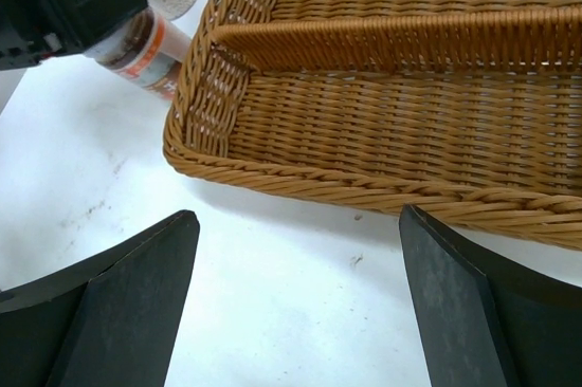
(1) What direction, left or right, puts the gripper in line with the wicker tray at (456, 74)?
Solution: right
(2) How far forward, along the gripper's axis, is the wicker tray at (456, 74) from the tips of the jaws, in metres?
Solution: 0.128 m
